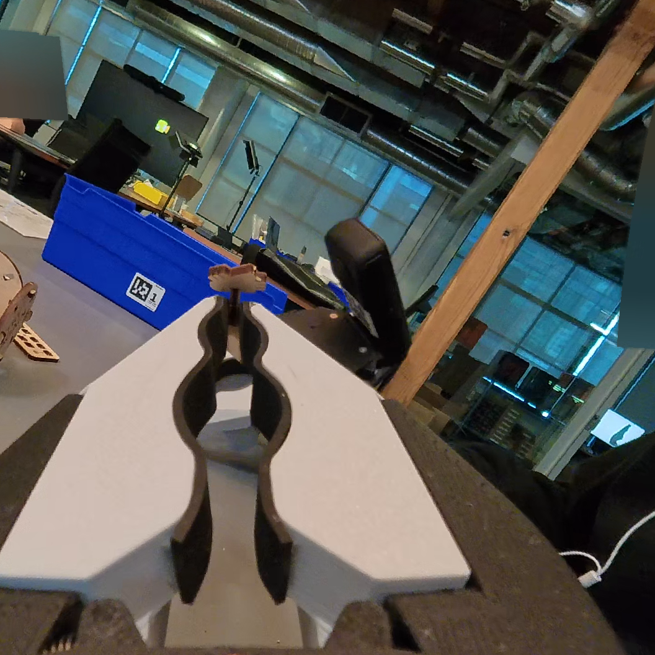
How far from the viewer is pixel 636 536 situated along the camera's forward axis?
307mm

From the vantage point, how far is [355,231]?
0.31 meters

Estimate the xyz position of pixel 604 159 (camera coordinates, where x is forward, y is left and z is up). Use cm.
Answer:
(406.0, -190.4, 118.5)

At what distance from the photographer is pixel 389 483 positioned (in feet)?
0.26

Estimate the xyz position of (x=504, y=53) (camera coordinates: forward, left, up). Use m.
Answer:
(4.385, -1.321, 2.156)

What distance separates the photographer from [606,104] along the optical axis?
2890 mm

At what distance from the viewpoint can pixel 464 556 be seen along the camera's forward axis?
7.0 centimetres

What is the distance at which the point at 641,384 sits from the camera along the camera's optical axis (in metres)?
4.79

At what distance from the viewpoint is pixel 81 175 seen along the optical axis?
2.12 metres

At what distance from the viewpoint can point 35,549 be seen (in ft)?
0.20

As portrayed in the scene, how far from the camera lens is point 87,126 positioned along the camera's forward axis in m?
3.97

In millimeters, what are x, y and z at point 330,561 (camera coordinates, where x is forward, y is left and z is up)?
(66, 0, -31)
